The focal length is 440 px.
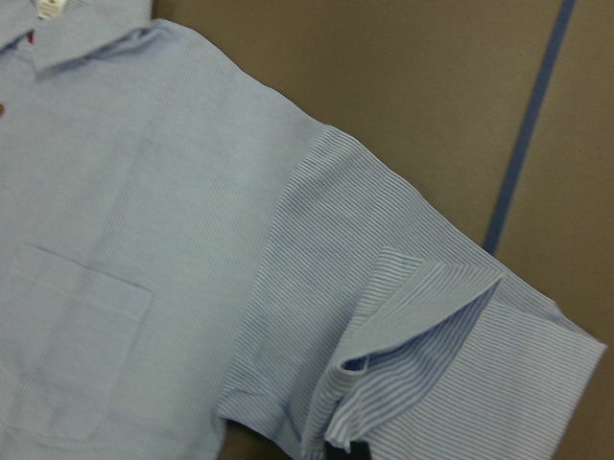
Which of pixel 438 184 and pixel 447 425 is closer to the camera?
pixel 447 425

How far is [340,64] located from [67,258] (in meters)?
0.26

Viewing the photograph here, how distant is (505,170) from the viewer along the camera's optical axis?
13.04 inches

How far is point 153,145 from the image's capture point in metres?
0.35

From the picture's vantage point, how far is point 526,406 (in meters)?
0.29

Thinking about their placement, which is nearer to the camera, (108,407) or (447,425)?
(447,425)

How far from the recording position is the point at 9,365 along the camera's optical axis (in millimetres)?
319

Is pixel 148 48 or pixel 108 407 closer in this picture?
pixel 108 407

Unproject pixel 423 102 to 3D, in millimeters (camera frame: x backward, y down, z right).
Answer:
(-347, -99, 90)

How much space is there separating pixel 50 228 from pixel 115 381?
128mm

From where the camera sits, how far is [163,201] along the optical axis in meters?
0.34

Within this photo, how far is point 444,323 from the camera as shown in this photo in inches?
8.76

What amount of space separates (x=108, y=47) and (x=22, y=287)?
207 mm

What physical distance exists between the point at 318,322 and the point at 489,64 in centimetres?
24.2

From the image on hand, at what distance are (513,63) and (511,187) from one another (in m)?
0.10

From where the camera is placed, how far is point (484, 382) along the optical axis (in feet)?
0.94

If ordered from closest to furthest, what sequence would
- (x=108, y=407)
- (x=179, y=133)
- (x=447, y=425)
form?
(x=447, y=425) → (x=108, y=407) → (x=179, y=133)

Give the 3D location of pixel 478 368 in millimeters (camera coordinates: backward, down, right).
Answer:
(-291, 92, 112)

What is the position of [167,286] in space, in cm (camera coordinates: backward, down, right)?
(-32.5, 4.2, -10.3)

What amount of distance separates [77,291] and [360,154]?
235 mm

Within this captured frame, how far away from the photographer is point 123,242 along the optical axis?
335mm

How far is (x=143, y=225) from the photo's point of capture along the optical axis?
1.105ft

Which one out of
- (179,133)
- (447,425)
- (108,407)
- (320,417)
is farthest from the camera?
(179,133)
